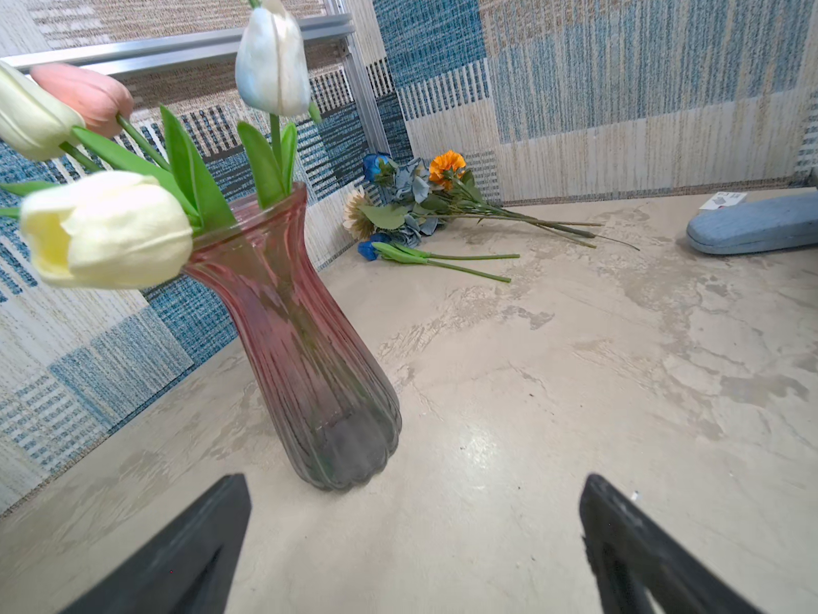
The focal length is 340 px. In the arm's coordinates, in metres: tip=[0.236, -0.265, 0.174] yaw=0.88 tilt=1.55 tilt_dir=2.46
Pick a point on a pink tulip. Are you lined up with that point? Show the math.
Pink tulip: pixel (87, 90)
Where the gripper would land if lowered straight down: below the image
Offset right in the image ≈ -0.141 m
Offset up in the image ≈ 0.163 m
Image right, in the arm's axes = (cos(yaw), sin(yaw)) = (cos(0.88), sin(0.88)) = (0.637, 0.771)
Image up, in the arm's axes = (-sin(yaw), cos(yaw)) = (-0.771, 0.637)
Move = offset right * image right + offset up * image up = -0.141 * (0.637, 0.771) + 0.163 * (-0.771, 0.637) = (-0.215, -0.005) m
New position = tip + move = (0.236, -0.265) + (-0.215, -0.005) = (0.021, -0.270) m
Distance to move = sqrt((-0.215)^2 + (-0.005)^2) = 0.215 m
Lined up (within 0.02 m)? 0.215 >= 0.02, so no
